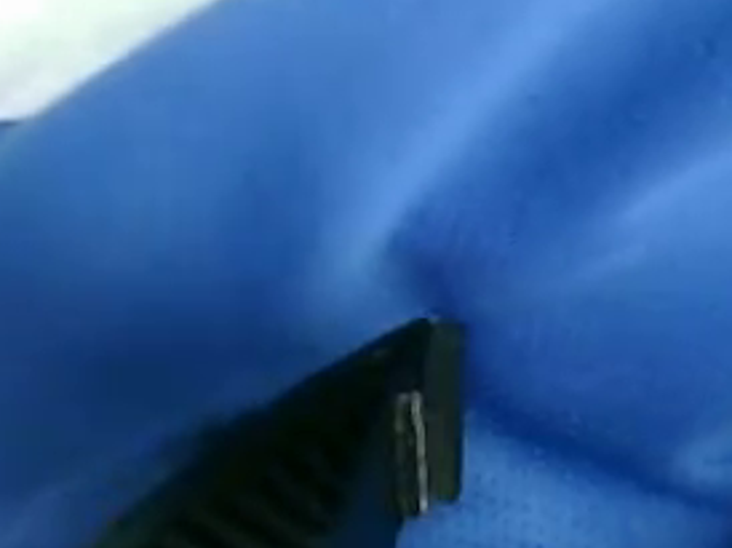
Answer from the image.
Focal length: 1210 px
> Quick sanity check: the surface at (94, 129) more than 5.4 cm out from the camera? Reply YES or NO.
YES
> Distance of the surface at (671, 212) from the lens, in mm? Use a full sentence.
The z-distance from the camera to the surface at (671, 212) is 99 mm.
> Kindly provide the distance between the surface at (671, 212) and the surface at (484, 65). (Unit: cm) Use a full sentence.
The 3D distance between the surface at (671, 212) and the surface at (484, 65) comes to 2 cm.
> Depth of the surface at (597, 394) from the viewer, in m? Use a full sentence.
The surface at (597, 394) is at a depth of 0.11 m.
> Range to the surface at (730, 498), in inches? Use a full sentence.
From where the picture was taken, the surface at (730, 498) is about 5 in away.
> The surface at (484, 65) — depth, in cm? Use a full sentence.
The z-distance from the camera to the surface at (484, 65) is 9 cm.
